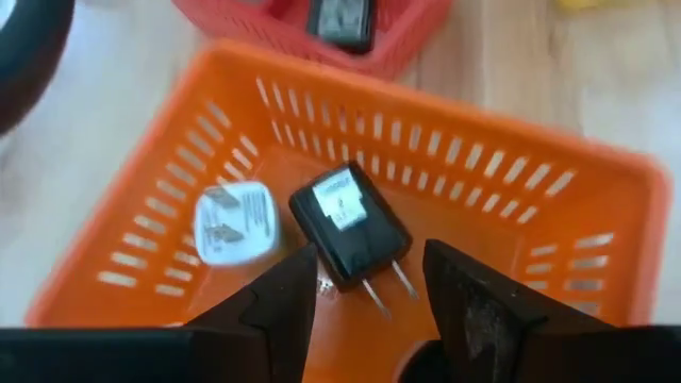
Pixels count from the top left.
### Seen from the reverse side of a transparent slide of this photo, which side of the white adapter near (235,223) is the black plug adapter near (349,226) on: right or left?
Left

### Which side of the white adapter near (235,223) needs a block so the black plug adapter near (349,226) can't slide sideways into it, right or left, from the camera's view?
Right

